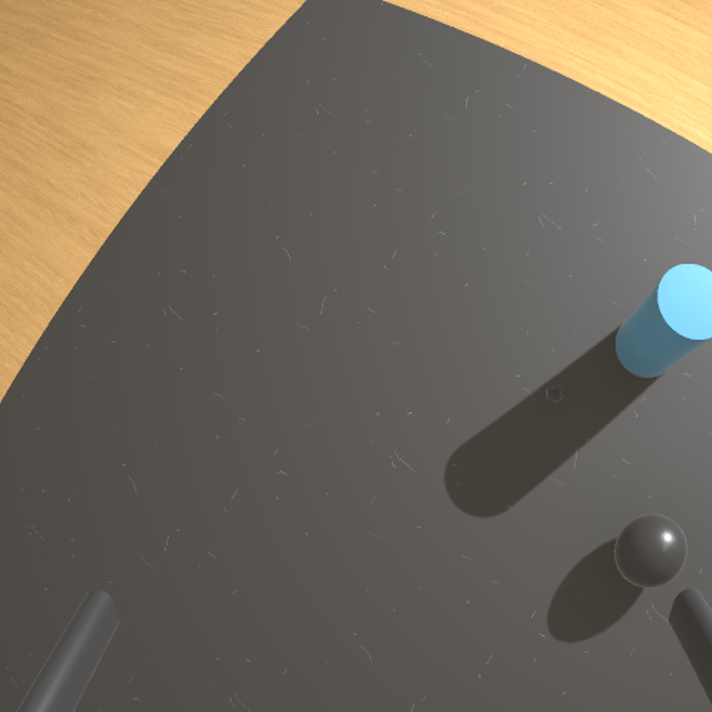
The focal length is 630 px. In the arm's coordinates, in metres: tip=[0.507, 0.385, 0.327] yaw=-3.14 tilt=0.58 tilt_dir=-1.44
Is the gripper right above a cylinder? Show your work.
Cylinder: pixel (672, 321)
Going straight down, the gripper lands at: (428, 553)
Offset right in the image ≈ 0.117 m
Offset up in the image ≈ 0.105 m
Image right, in the arm's axes = (cos(yaw), sin(yaw)) = (cos(-3.14), sin(-3.14)) = (-1.000, -0.002)
Image up, in the arm's axes = (-sin(yaw), cos(yaw)) = (0.002, -1.000)
Move = offset right × image right + offset up × image up = 0.117 × (-1.000, -0.002) + 0.105 × (0.002, -1.000) = (-0.117, -0.105) m
New position = tip + move = (0.507, 0.385) + (-0.117, -0.105) = (0.390, 0.280) m
Distance to move = √((-0.117)² + (-0.105)²) = 0.157 m
Lined up (within 0.02 m)? 0.157 ≥ 0.02, so no
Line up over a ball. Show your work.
Ball: pixel (650, 551)
Going straight down, the gripper lands at: (428, 553)
Offset right in the image ≈ 0.113 m
Offset up in the image ≈ -0.001 m
Image right, in the arm's axes = (cos(yaw), sin(yaw)) = (cos(-3.14), sin(-3.14)) = (-1.000, -0.002)
Image up, in the arm's axes = (-sin(yaw), cos(yaw)) = (0.002, -1.000)
Move = offset right × image right + offset up × image up = 0.113 × (-1.000, -0.002) + (-0.001) × (0.002, -1.000) = (-0.113, 0.001) m
New position = tip + move = (0.507, 0.385) + (-0.113, 0.001) = (0.394, 0.386) m
Distance to move = √((-0.113)² + 0.001²) = 0.113 m
Lined up before moving (within 0.02 m)? 0.113 ≥ 0.02, so no
